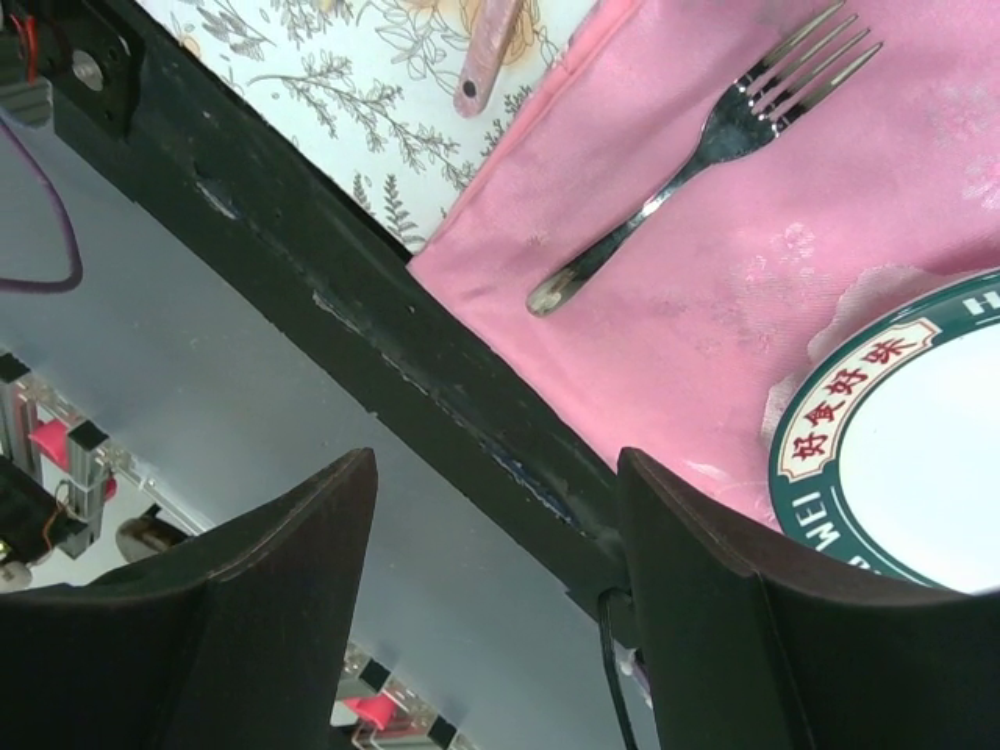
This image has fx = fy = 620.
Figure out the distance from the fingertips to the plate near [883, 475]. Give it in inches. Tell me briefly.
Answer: Approximately 7.5 in.
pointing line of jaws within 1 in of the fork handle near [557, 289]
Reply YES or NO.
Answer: NO.
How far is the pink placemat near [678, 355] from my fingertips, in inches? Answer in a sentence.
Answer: The pink placemat is 5.7 in away.
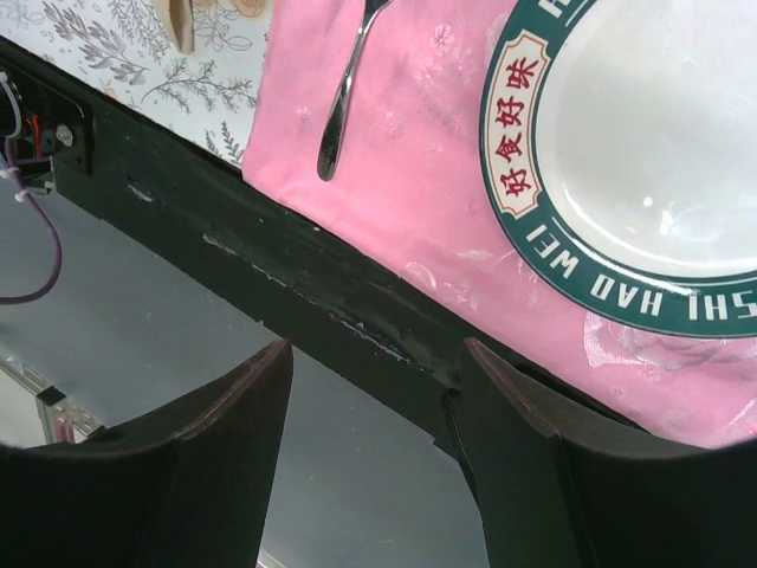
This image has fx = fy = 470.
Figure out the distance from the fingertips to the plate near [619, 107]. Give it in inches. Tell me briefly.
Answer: Approximately 6.7 in.
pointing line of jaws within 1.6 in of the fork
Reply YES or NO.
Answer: NO.
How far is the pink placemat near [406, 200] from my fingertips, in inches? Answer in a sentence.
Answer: The pink placemat is 6.4 in away.
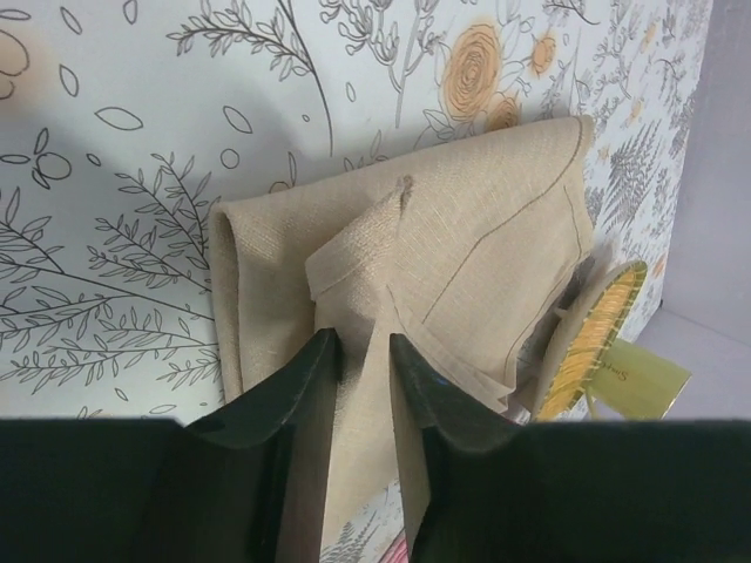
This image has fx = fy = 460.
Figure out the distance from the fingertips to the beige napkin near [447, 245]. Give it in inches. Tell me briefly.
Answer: Approximately 3.5 in.
